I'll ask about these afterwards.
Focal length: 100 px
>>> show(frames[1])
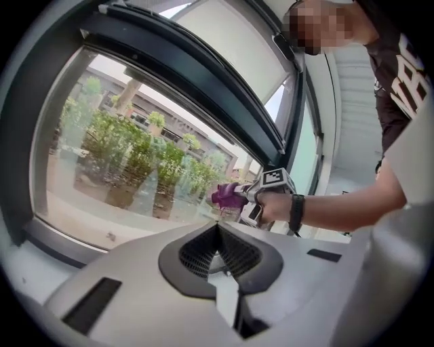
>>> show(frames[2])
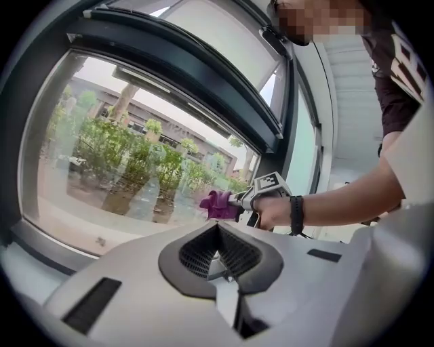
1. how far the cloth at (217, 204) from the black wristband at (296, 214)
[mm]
approximately 228 millimetres
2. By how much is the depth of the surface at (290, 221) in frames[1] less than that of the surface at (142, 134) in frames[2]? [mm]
71 millimetres
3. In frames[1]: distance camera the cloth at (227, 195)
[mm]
approximately 346 millimetres
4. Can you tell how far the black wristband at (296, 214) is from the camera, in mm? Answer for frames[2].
approximately 152 millimetres
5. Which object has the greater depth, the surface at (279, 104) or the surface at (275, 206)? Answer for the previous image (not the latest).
the surface at (279, 104)
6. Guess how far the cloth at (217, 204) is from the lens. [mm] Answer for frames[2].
approximately 326 millimetres
